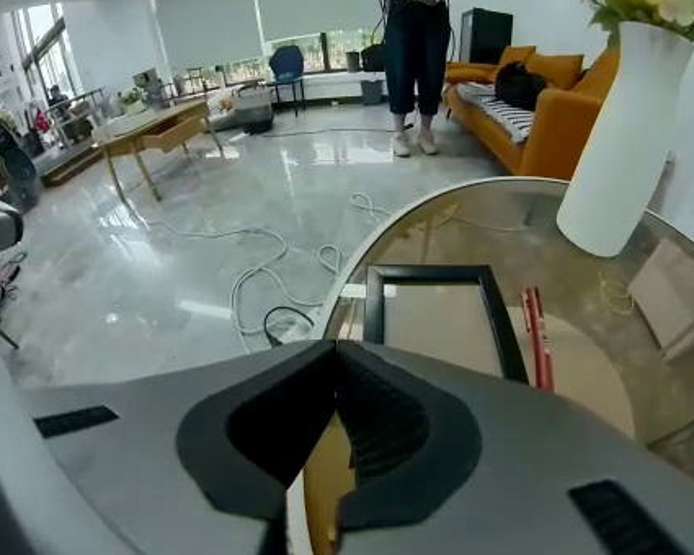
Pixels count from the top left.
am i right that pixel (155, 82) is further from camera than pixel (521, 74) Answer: Yes
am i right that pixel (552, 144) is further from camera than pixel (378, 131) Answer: No
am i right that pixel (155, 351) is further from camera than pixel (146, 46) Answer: No
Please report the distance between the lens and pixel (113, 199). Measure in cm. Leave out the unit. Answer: 138
